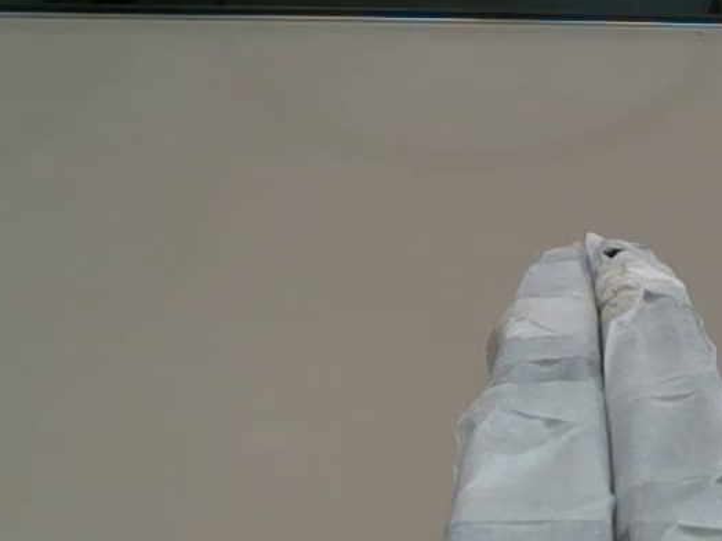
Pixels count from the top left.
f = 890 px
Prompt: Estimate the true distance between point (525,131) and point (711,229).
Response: About 8.1 cm

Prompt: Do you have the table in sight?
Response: Yes

